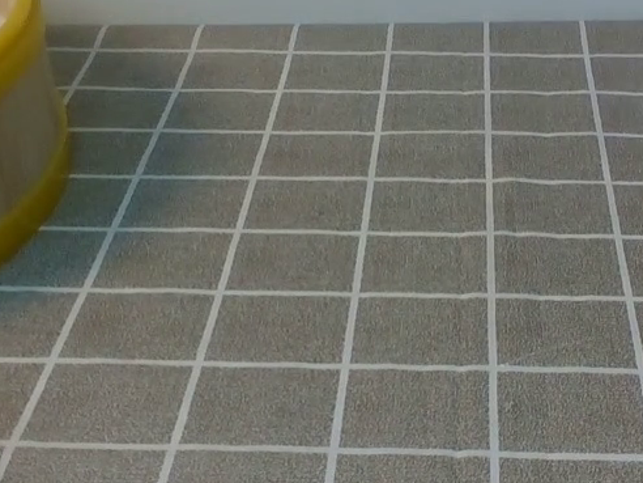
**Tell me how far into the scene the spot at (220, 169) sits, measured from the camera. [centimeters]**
About 49.5 centimeters.

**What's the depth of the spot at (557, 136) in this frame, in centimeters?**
Roughly 50.3 centimeters from the viewpoint.

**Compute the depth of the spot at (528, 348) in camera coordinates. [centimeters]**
Roughly 38.6 centimeters from the viewpoint.

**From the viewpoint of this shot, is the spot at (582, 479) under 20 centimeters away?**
no

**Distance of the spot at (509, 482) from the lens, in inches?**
Roughly 13.2 inches from the viewpoint.

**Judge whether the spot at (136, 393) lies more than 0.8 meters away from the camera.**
no

